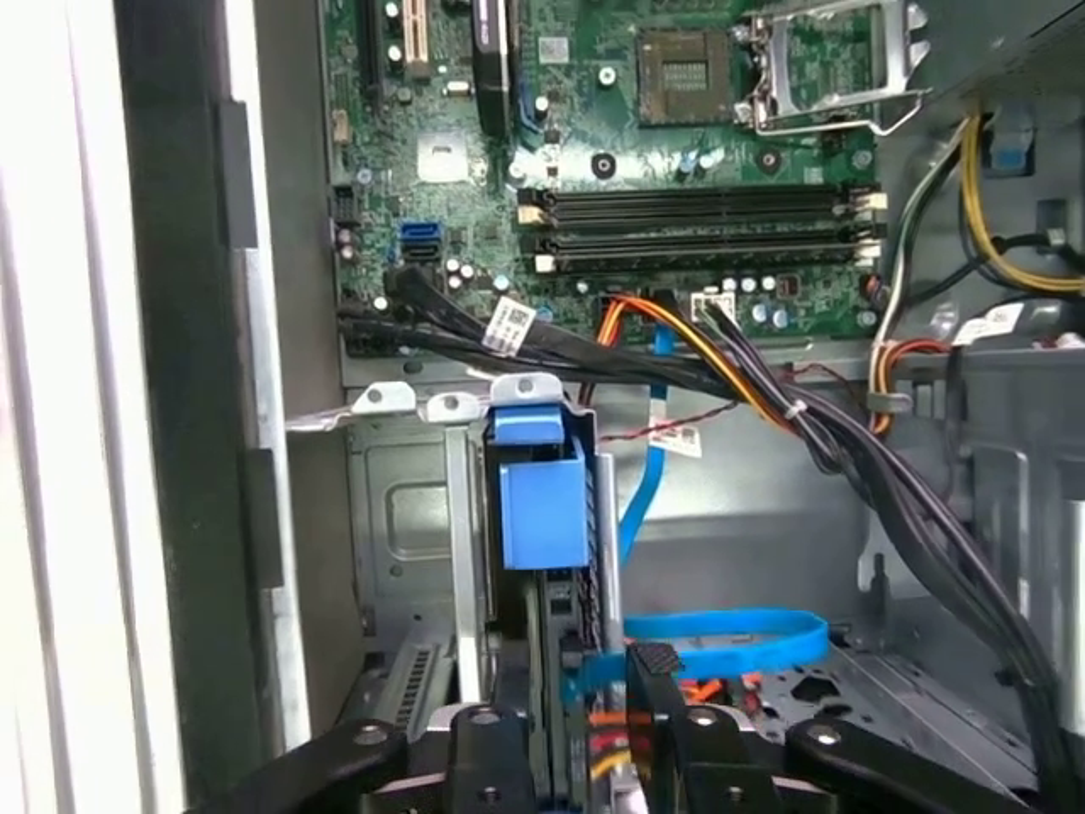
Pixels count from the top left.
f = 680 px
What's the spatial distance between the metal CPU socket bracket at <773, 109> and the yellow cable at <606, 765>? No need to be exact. 11 inches
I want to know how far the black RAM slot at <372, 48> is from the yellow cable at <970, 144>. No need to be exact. 10 inches
